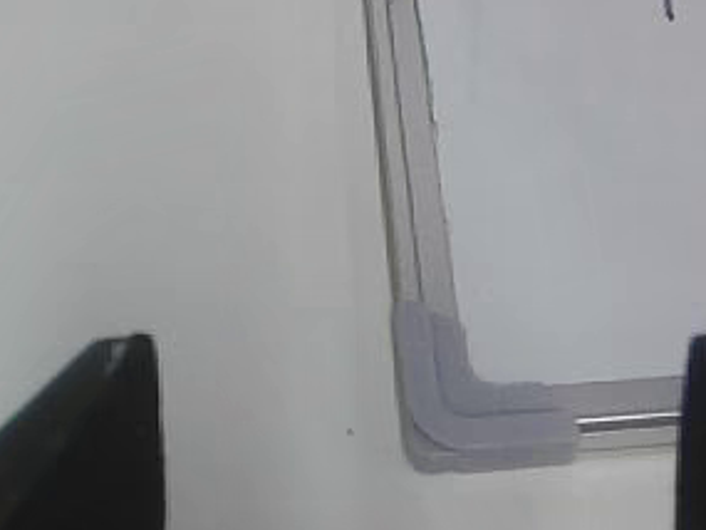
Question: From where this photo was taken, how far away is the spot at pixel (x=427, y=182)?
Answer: The range from the camera to the spot at pixel (x=427, y=182) is 40.8cm.

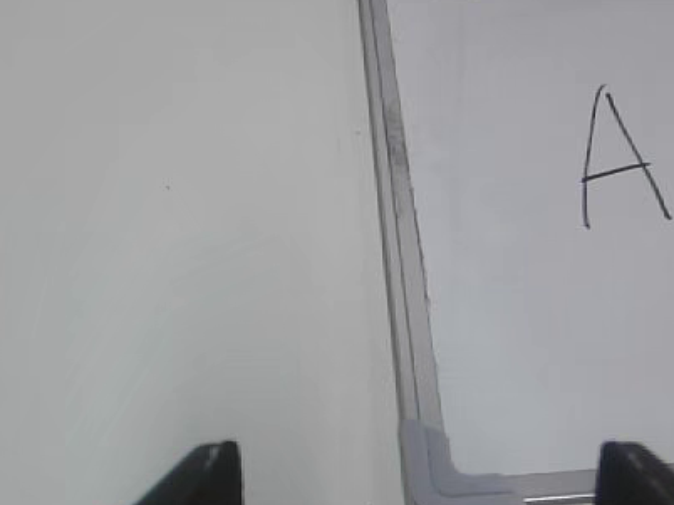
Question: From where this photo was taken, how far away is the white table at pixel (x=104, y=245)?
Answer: The range from the camera to the white table at pixel (x=104, y=245) is 46.8cm.

